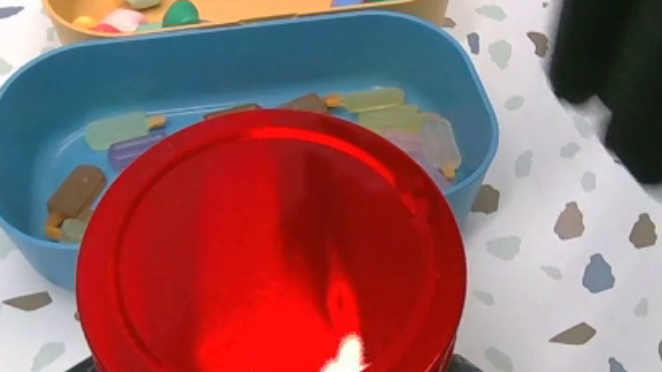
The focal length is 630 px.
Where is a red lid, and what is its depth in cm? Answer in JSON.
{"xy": [274, 261], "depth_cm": 10.0}
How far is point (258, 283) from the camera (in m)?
0.099
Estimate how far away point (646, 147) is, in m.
0.082
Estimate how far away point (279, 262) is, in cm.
10.0
